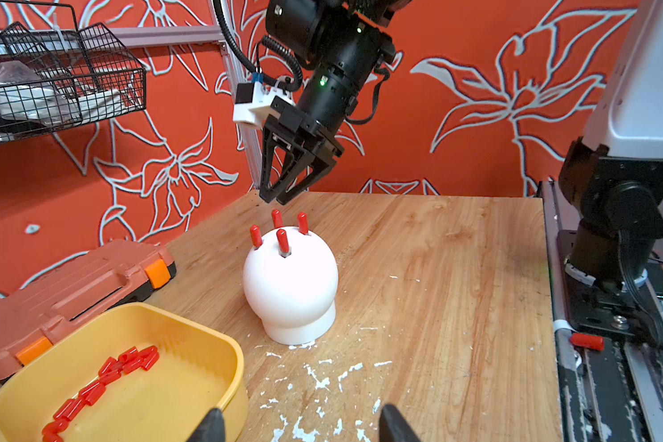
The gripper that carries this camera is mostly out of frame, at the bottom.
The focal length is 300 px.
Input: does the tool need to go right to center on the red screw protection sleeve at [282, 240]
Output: no
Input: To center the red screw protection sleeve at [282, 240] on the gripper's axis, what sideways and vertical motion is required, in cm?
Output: You'd move 1.6 cm to the left and 4.7 cm down.
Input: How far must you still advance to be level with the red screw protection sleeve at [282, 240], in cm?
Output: About 22.9 cm, forward only.
